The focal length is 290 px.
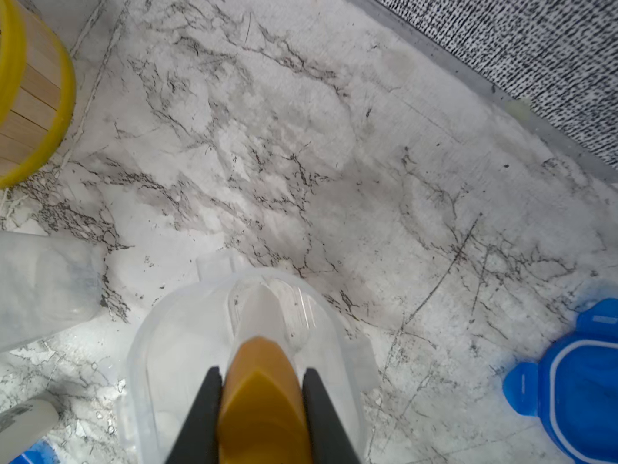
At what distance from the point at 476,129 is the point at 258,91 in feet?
0.598

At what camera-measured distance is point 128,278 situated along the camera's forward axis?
0.739 feet

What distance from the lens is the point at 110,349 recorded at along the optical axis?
0.720 ft

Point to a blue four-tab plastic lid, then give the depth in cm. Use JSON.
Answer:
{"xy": [609, 401], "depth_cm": 24.5}

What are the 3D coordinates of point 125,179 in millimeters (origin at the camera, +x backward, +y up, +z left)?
(-232, 43, 161)

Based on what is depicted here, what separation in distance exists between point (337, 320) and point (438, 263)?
0.088 meters

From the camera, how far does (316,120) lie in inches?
9.86

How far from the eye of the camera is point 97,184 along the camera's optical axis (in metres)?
0.229

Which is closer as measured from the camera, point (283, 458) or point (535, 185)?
point (283, 458)

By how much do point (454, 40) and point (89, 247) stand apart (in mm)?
352

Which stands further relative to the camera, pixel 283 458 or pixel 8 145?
pixel 8 145

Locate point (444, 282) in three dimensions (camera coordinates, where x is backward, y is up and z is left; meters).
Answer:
(-0.246, -0.035, -0.101)

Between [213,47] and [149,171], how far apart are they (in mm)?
120

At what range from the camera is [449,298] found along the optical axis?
9.65 inches

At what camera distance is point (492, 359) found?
24.4cm

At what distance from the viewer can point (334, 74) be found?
25.4 centimetres

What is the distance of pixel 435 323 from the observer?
24.3cm
